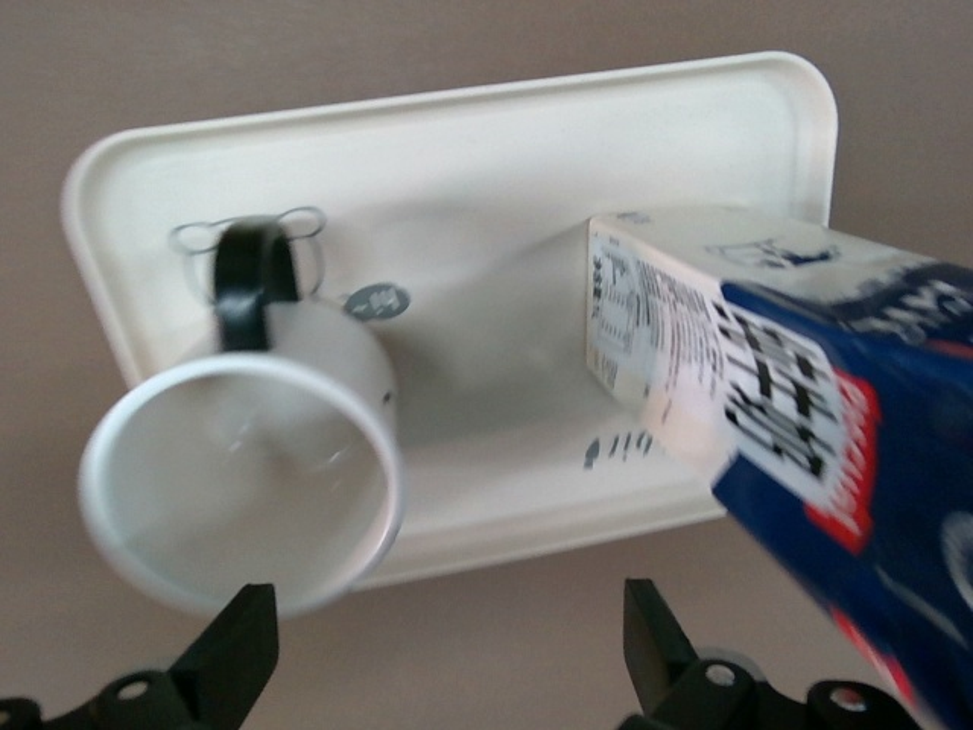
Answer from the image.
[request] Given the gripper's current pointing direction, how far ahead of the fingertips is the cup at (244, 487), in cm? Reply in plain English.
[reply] Moving straight along its axis, the tool tip reaches the level of the cup at (244, 487) after 7.9 cm.
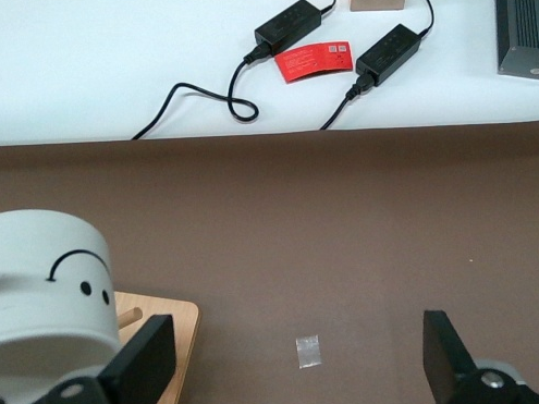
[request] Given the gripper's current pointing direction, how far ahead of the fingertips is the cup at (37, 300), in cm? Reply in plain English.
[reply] Moving straight along its axis, the tool tip reaches the level of the cup at (37, 300) after 3.6 cm.
